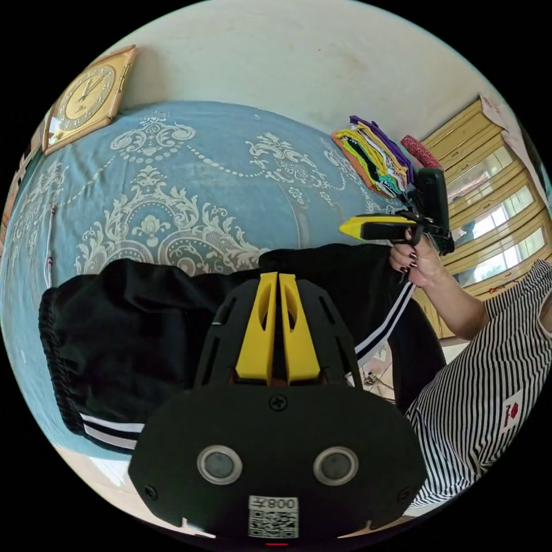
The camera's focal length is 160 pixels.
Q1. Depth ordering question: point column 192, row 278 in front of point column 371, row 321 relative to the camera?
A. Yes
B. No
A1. A. Yes

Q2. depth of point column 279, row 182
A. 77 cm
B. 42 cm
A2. B. 42 cm

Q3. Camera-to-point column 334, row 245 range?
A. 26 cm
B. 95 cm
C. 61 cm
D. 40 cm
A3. D. 40 cm

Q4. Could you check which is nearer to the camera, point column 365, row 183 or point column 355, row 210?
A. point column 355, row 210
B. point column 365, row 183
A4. A. point column 355, row 210

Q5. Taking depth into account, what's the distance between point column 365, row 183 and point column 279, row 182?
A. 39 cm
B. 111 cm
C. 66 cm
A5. C. 66 cm

